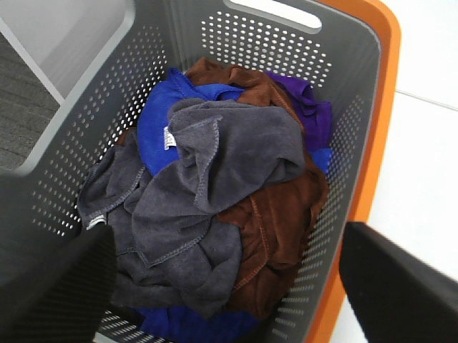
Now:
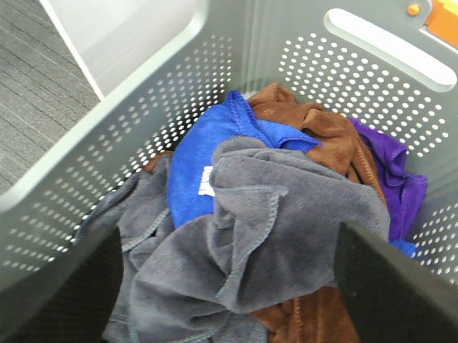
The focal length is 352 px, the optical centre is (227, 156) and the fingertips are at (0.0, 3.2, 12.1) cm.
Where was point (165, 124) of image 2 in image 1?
[124, 104]
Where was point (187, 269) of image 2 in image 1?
[170, 198]
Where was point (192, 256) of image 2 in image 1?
[171, 190]
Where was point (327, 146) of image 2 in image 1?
[251, 92]
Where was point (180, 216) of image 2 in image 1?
[155, 167]
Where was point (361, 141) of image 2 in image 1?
[276, 85]
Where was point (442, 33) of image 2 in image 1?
out of view
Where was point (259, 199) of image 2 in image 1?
[206, 129]
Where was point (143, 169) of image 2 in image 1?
[116, 144]
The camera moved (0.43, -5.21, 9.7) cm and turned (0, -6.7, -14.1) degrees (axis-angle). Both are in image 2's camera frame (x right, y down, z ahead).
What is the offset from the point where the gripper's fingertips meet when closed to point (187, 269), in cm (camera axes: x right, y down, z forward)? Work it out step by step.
In image 1: (170, 198)
Lens distortion: small
With the camera's turn undone = (170, 198) rotated by (0, 6.7, 14.1) degrees = (203, 187)
Parallax in y = 187 − 269 = -82 px
Pixels from centre = 187 − 156 = 31 px
Depth = (focal length × move down − pixels from centre × move ahead) / parallax = (352 × (-5.21) − 31 × 9.7) / (-82) = (-1833.92 − 300.7) / (-82) = -2134.62 / (-82) = 26.0 cm
Right of the camera = (x − centre x) × depth / focal length = (187 − 227) × 26.0 / 352 = -3.0 cm
Down from the camera = (y − centre y) × depth / focal length = (269 − 156) × 26.0 / 352 = 8.3 cm
From the fingertips = (right, down, depth) − fingertips = (-3.0, 8.3, 26.0) − (0.0, 3.2, 12.1) = (-3.0, 5.1, 13.9) cm
Would closing now pinch that exact spot? no
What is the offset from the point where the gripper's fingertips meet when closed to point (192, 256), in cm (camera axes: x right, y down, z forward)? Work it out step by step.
In image 1: (171, 190)
Lens distortion: small
With the camera's turn undone = (171, 190) rotated by (0, 6.7, 14.1) degrees = (206, 180)
Parallax in y = 180 − 256 = -76 px
Pixels from centre = 180 − 156 = 24 px
Depth = (focal length × move down − pixels from centre × move ahead) / parallax = (352 × (-5.21) − 24 × 9.7) / (-76) = (-1833.92 − 232.8) / (-76) = -2066.72 / (-76) = 27.2 cm
Right of the camera = (x − centre x) × depth / focal length = (192 − 227) × 27.2 / 352 = -2.7 cm
Down from the camera = (y − centre y) × depth / focal length = (256 − 156) × 27.2 / 352 = 7.7 cm
From the fingertips = (right, down, depth) − fingertips = (-2.7, 7.7, 27.2) − (0.0, 3.2, 12.1) = (-2.7, 4.5, 15.1) cm
Would closing now pinch that exact spot? no
